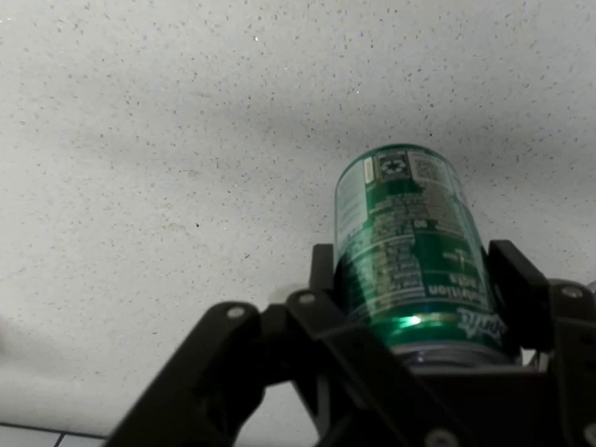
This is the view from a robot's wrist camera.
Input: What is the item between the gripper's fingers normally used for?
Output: Holding a drink
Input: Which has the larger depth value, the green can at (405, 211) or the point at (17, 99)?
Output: The farther one is the point at (17, 99).
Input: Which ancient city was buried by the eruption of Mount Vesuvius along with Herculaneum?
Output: Pompeii was buried along with Herculaneum in AD 79.
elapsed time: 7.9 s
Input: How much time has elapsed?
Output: 7.9 seconds
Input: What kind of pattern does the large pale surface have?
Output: Small dark speckles
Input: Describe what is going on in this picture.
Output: A black robotic gripper is around a shiny green drink can with pale printing on it. Behind the can is a pale, speckled surface. Part of a tiled area with dark lines shows in the bottom left corner.
